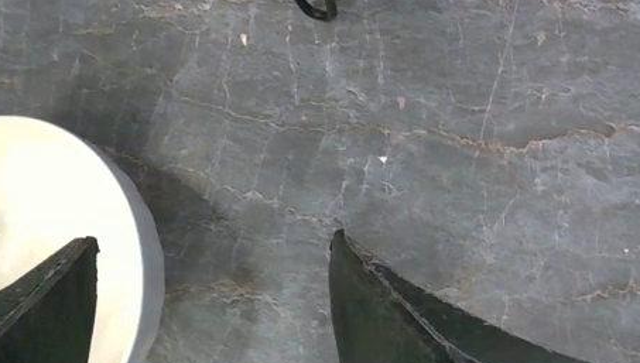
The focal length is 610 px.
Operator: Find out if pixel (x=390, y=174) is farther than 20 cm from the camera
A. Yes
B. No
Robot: A. Yes
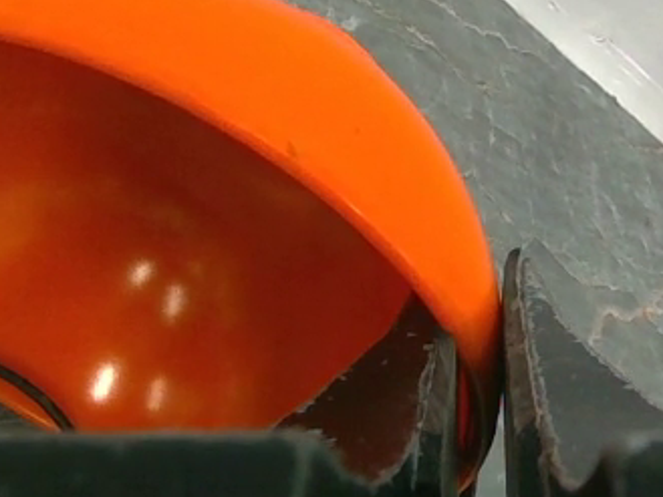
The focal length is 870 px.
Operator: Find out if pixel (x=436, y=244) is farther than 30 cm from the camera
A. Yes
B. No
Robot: B. No
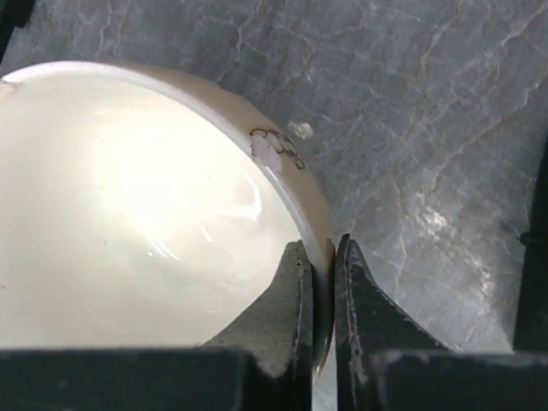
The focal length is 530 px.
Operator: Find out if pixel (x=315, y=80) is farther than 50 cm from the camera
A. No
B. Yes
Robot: A. No
